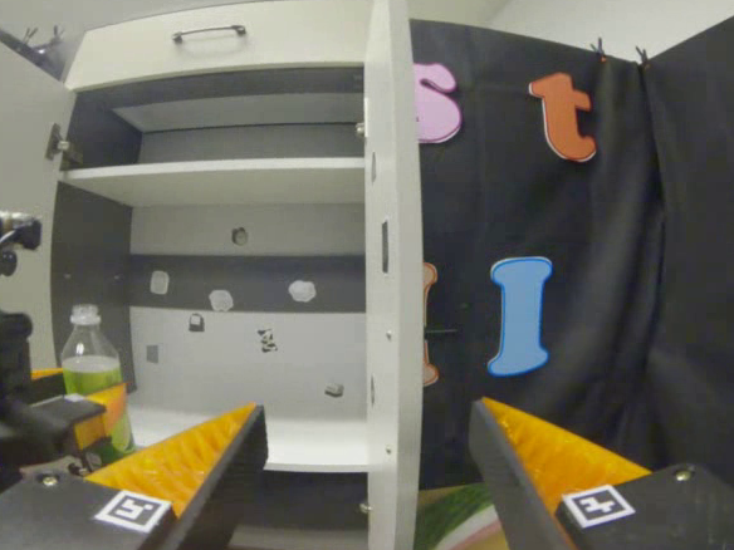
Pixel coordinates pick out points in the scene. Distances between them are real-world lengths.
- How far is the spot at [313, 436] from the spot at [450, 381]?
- 37.8 cm
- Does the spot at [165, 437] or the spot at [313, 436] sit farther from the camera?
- the spot at [313, 436]
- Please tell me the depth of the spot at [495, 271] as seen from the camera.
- 85.4 cm
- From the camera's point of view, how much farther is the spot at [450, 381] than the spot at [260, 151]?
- 13.8 cm
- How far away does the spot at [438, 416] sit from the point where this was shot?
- 86.1 cm
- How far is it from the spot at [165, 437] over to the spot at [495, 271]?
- 73.9 cm
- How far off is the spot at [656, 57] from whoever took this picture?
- 79.0 cm
